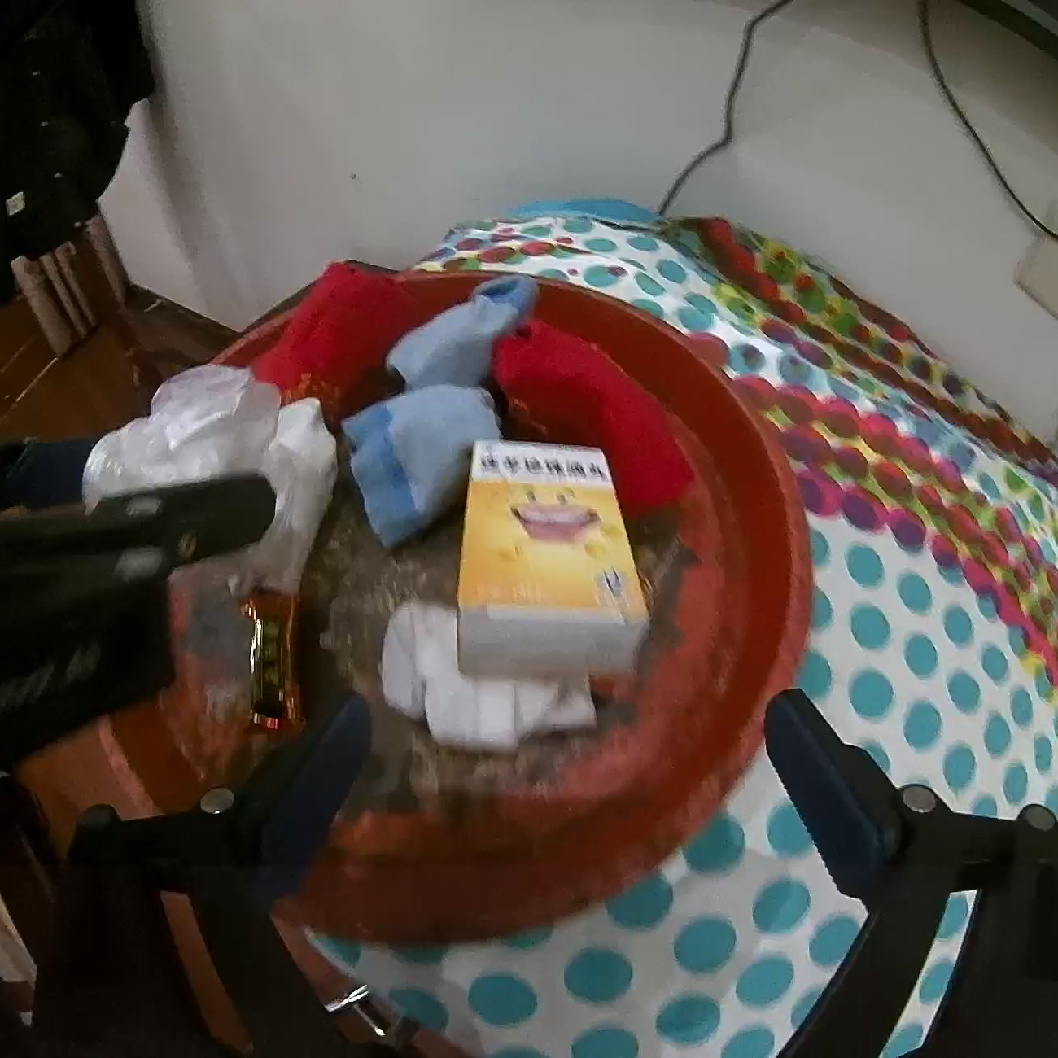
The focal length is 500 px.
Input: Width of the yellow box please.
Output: 1.9 in
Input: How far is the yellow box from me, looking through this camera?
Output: 5.2 in
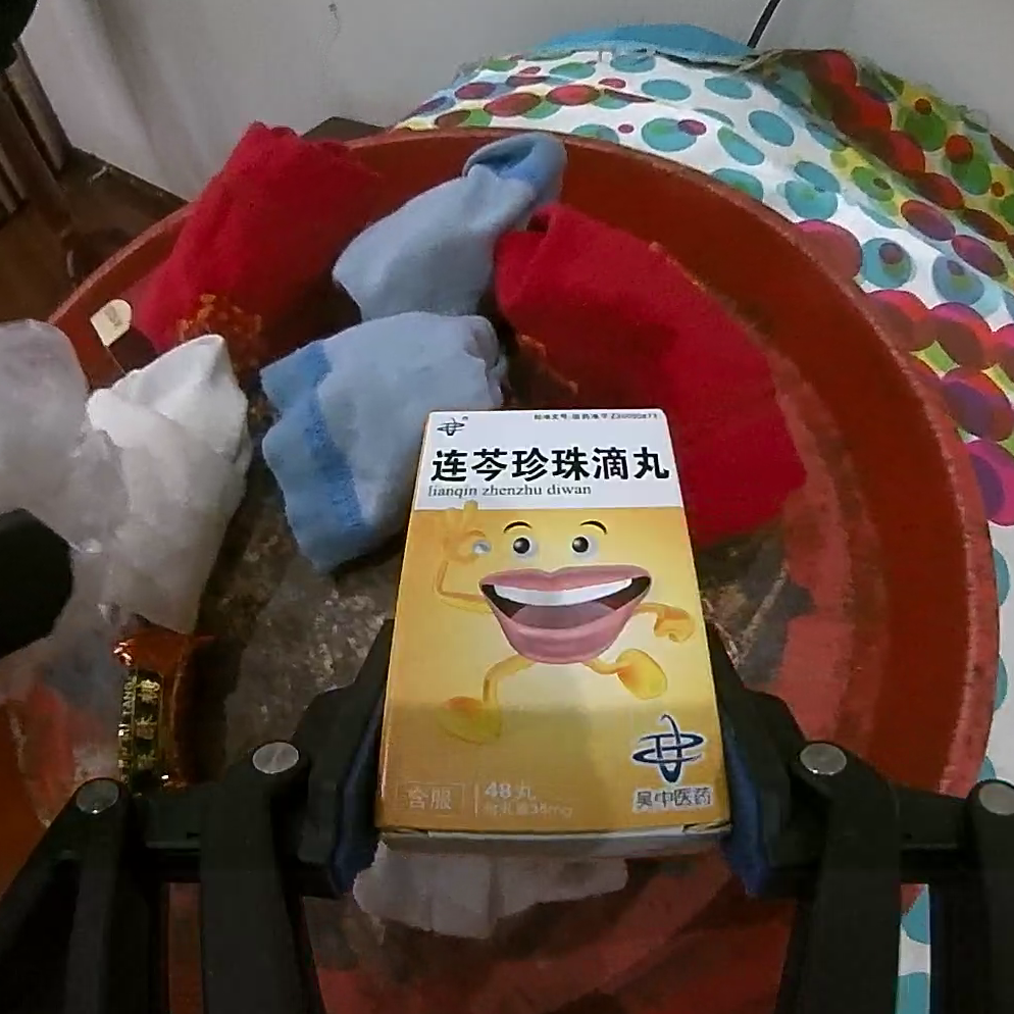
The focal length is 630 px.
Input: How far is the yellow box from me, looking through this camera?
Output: 3.5 in
